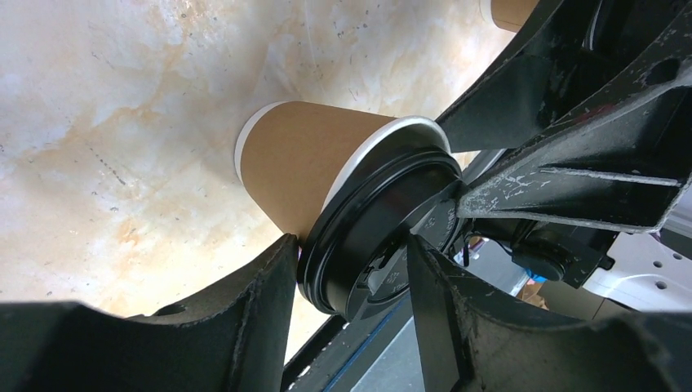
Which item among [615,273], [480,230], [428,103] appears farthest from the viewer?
[480,230]

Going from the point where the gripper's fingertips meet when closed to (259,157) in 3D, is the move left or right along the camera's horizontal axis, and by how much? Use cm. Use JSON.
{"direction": "left", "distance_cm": 4.6}

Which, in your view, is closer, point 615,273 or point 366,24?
point 366,24

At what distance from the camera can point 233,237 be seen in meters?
0.221

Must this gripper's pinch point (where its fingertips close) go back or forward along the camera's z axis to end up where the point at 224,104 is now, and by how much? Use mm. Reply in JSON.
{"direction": "forward", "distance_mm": 32}

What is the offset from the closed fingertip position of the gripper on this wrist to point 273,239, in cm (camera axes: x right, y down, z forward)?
(-5.4, 1.1, 9.7)

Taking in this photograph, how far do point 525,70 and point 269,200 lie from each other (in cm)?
13.9

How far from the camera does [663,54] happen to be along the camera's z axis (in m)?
0.112

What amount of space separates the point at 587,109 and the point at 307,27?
5.64 inches

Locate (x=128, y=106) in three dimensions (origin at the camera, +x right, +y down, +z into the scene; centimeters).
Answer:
(-9.7, -3.9, 15.2)

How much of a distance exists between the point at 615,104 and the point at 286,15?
0.502 ft

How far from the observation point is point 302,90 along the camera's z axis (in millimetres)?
209

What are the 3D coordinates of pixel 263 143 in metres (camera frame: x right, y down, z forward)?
(-0.043, -0.026, 0.174)

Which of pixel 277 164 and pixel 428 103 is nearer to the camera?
pixel 277 164

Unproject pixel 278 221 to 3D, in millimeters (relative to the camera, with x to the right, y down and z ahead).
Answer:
(-34, 12, 165)

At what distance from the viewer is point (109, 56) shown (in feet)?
0.460

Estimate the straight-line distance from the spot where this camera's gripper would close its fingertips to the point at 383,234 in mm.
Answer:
25

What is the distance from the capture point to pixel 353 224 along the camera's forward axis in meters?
0.131

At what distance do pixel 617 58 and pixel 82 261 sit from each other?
0.867 ft

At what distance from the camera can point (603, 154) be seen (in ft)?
0.441

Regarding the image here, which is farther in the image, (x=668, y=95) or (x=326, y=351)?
(x=326, y=351)

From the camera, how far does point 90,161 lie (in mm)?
151

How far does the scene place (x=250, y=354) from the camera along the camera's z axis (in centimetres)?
8.0

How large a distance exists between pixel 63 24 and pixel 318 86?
12.3cm

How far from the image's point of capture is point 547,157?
0.435ft

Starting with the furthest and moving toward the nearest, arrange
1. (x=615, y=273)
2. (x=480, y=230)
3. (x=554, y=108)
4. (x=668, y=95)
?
(x=480, y=230) → (x=615, y=273) → (x=554, y=108) → (x=668, y=95)

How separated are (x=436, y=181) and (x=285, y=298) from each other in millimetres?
70
